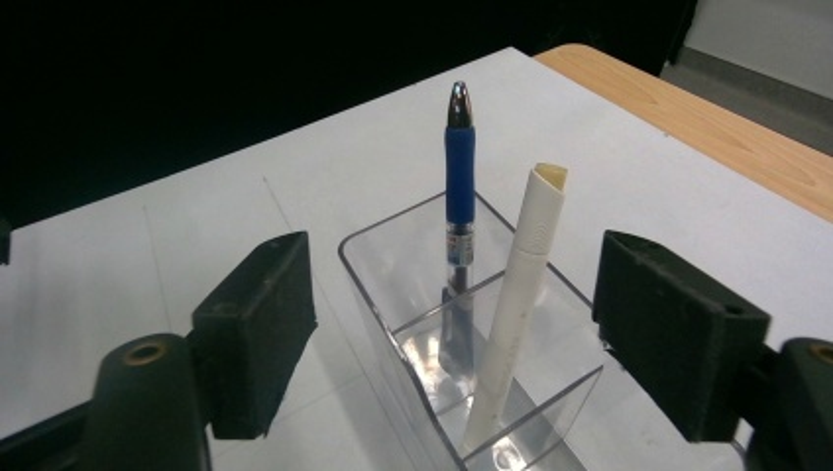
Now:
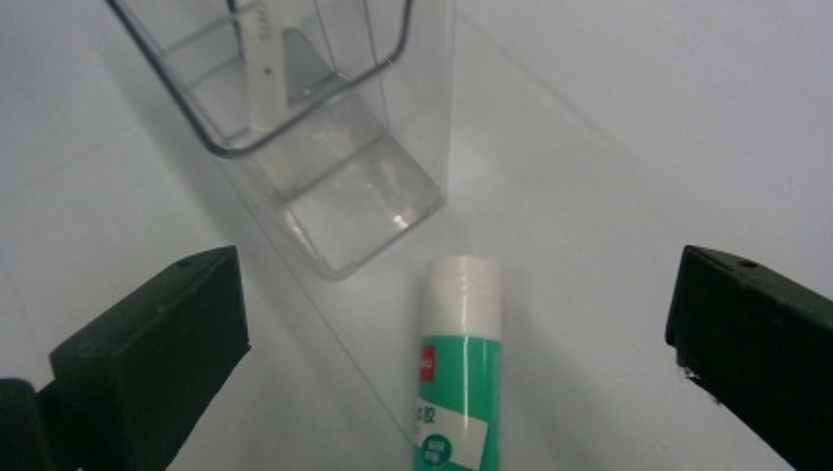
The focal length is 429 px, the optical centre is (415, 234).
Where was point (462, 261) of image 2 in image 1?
out of view
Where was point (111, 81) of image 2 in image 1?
[310, 346]
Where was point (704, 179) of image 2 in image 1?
out of view
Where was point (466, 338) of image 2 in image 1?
out of view
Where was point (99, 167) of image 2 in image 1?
[298, 437]
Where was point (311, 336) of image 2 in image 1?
out of view
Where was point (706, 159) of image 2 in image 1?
out of view
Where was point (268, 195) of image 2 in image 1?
out of view
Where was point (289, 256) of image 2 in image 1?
out of view
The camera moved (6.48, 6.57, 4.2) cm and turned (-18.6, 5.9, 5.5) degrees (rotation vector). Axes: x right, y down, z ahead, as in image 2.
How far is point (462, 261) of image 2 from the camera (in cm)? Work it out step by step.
In image 1: out of view, so can't triangulate
Estimated depth ~ 13.5 cm
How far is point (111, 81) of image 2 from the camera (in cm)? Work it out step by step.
In image 1: (310, 346)
Lens distortion: small
With the camera's turn undone = (310, 346) rotated by (18.6, -5.9, -5.5) degrees = (271, 217)
Shift in x = 271 - 111 = 160 px
Pixels from centre = 271 - 415 = -144 px
Depth = (focal length * move right - pixels from centre * move ahead) / shift = (429 * 6.48 - (-144) * 4.2) / 160 = (2779.92 - (-604.8)) / 160 = 3384.72 / 160 = 21.2 cm
